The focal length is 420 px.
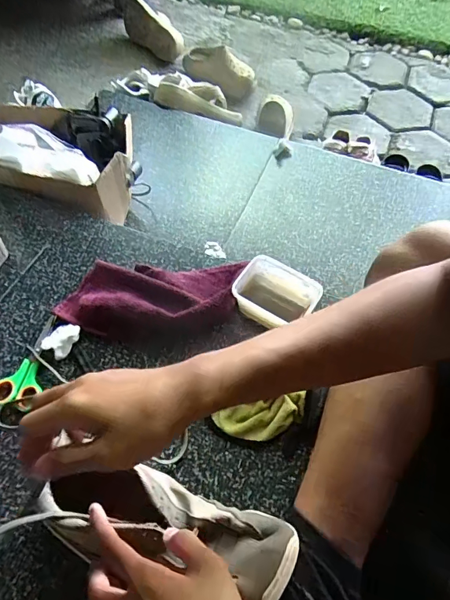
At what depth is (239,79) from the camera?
50.55 inches

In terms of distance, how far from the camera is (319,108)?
1338mm

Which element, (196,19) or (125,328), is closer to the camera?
(125,328)

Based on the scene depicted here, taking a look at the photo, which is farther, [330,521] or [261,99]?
[261,99]

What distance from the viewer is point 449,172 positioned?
1197mm

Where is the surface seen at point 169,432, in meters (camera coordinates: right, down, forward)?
(-0.041, 0.096, 0.305)

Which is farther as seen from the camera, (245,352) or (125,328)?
(125,328)

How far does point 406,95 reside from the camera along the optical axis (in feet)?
4.53

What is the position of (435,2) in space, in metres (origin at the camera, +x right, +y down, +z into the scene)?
(0.770, -1.090, 1.539)

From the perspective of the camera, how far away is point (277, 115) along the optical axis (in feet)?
3.80

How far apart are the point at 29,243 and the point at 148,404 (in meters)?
0.47

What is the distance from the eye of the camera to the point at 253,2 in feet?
5.50

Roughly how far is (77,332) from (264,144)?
66.7cm

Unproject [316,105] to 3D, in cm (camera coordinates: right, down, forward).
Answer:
(29.1, -62.2, 134.3)

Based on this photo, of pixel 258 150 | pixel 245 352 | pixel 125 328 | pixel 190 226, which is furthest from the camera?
pixel 258 150

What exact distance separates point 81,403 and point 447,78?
5.281 feet

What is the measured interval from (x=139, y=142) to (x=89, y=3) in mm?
842

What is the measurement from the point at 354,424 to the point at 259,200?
623 millimetres

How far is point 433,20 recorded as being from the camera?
150.3 centimetres

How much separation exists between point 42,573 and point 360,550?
32.4cm

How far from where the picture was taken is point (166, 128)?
1.05 m

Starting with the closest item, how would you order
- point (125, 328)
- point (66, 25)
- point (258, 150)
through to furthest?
point (125, 328) < point (258, 150) < point (66, 25)

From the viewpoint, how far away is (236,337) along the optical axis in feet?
1.91
